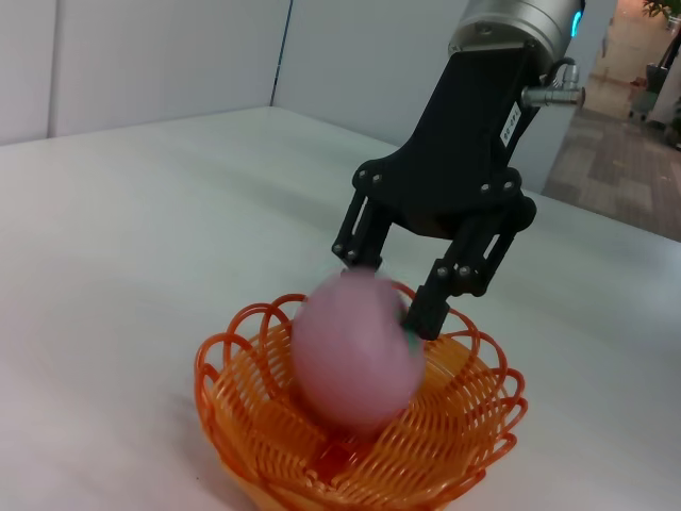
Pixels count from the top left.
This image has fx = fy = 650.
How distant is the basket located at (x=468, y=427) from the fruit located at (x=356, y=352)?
They're about 7.9 cm apart.

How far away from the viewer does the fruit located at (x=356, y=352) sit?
Roughly 25.2 cm from the viewpoint.

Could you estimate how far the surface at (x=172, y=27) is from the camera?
65.1 cm.

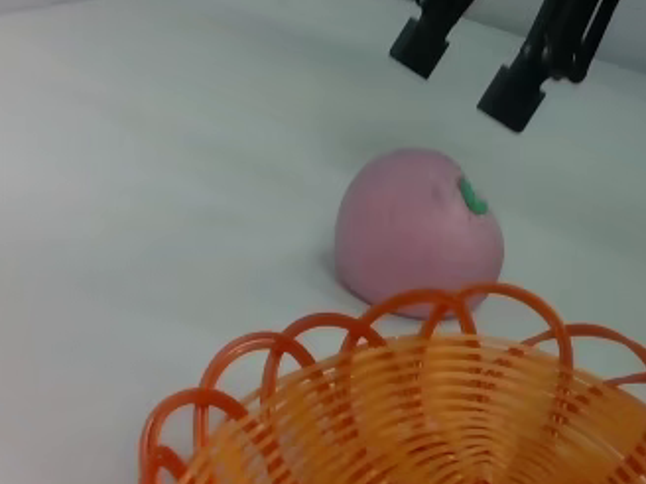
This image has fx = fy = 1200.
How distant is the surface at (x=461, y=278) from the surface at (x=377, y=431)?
They're about 10.2 cm apart.

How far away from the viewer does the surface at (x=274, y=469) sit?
Roughly 28.9 cm from the viewpoint.

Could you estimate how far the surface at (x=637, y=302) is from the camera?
46.1 cm.

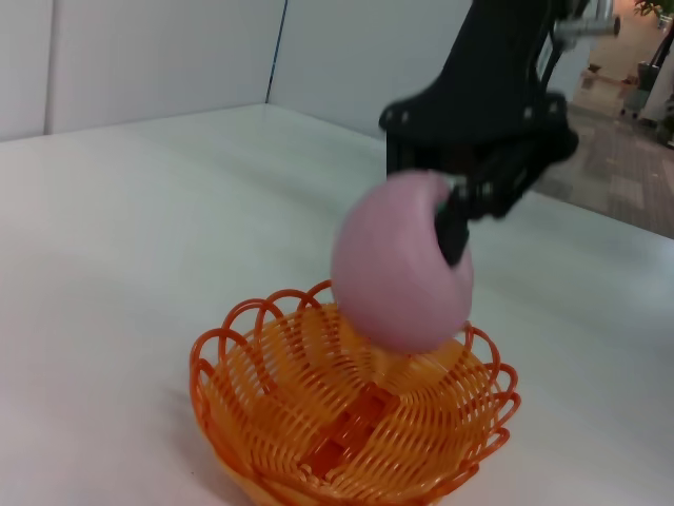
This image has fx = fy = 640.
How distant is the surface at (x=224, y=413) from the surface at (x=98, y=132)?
They're about 42.5 cm apart.

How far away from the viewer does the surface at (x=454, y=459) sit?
Roughly 26.3 cm from the viewpoint.

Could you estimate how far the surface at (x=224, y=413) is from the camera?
25.0 cm.

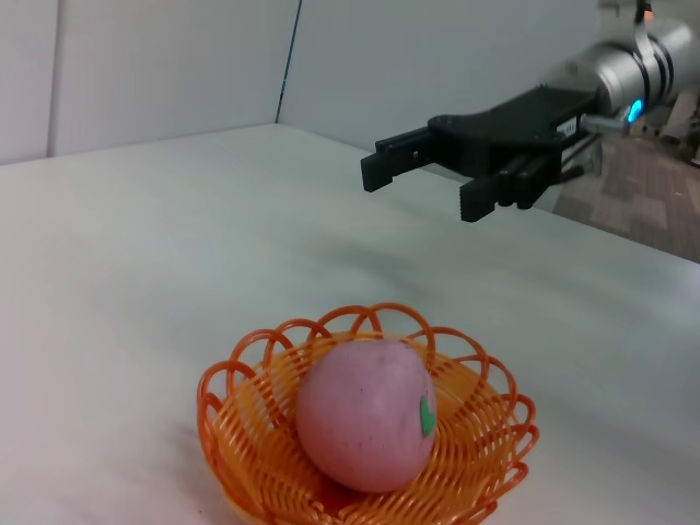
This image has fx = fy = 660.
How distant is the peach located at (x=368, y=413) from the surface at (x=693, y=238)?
They're about 339.7 cm apart.

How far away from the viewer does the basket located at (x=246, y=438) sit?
Roughly 26.6 cm from the viewpoint.

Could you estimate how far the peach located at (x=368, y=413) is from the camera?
25.1 cm.

